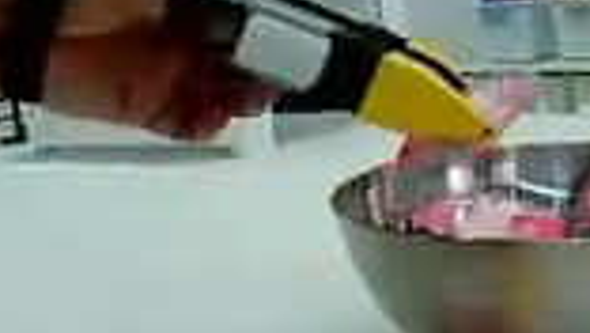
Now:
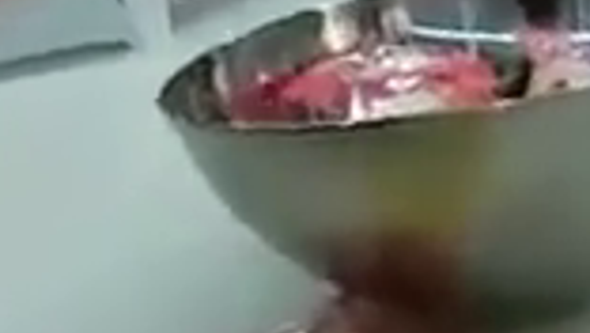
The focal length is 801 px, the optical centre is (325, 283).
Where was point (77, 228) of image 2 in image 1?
[203, 300]
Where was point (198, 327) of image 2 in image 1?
out of view
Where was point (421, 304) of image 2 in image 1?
out of view
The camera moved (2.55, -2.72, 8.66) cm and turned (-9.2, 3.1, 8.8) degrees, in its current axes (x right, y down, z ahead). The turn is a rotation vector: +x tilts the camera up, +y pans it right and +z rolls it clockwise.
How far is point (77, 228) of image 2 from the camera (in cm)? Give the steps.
Same point in image 1: (203, 300)
Lens distortion: too large to triangulate
Estimated depth: about 42.7 cm
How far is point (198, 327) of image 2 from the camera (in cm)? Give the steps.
Same point in image 1: out of view, so can't triangulate
Estimated depth: about 29.6 cm
